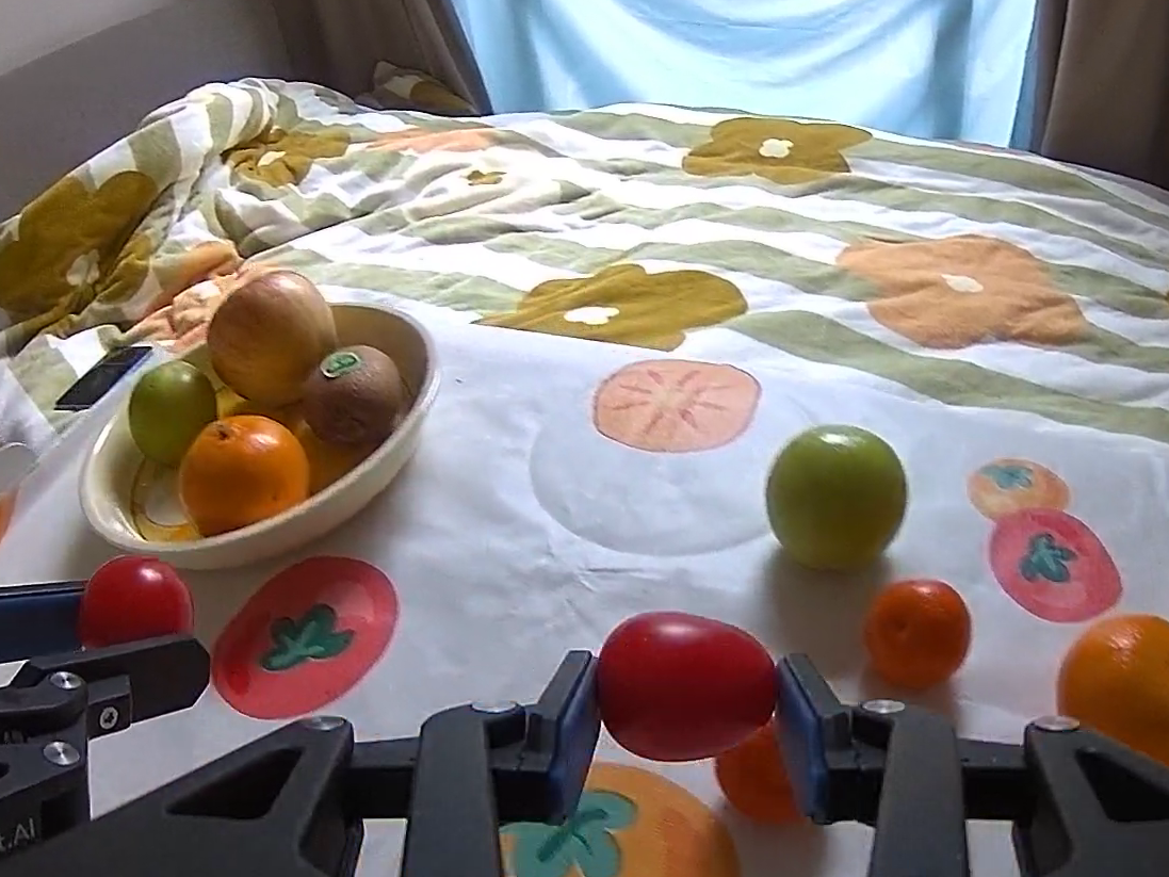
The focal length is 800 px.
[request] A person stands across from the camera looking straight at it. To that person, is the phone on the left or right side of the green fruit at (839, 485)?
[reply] Right
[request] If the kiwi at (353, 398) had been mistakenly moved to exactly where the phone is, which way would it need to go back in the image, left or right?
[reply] Right
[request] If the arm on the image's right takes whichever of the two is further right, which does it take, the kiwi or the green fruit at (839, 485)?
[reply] The green fruit
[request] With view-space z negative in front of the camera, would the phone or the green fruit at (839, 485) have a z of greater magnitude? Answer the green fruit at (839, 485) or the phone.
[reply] The phone
